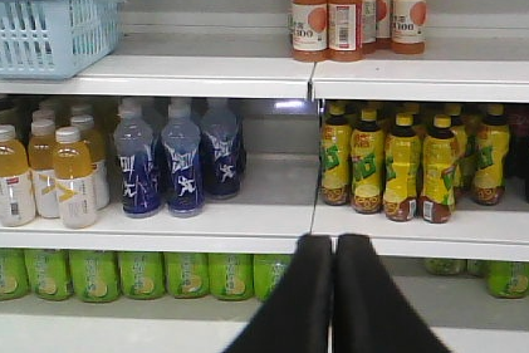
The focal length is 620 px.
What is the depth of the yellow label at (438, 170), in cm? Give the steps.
True size ≈ 5.4 cm
Edges: (424, 170), (454, 172)
Size in the image = √((454 − 424)² + (172 − 170)²) = 30 px
Distance = focal length × true size / size in the image = 620 × 5.4 / 30 = 111.6 cm
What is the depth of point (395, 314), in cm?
8.7
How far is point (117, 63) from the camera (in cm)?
111.2
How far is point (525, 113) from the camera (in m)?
1.234
